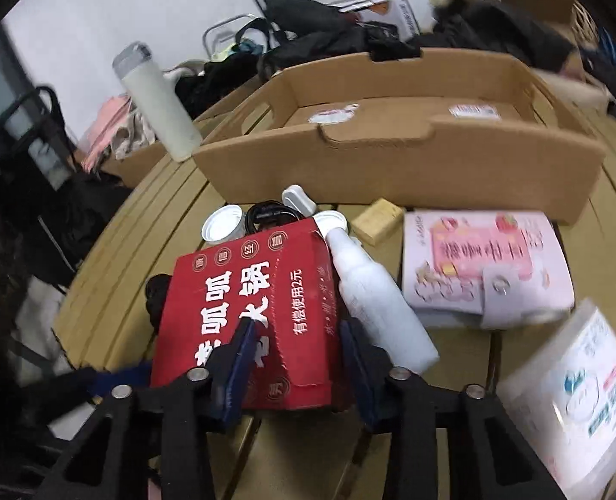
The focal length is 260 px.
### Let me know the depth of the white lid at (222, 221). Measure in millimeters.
214 mm

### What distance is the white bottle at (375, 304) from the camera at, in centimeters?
12.0 cm

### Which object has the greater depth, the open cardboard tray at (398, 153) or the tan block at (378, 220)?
the tan block

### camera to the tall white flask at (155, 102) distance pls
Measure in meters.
0.300 m

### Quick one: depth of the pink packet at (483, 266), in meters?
0.119 m

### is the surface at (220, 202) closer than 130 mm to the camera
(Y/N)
N

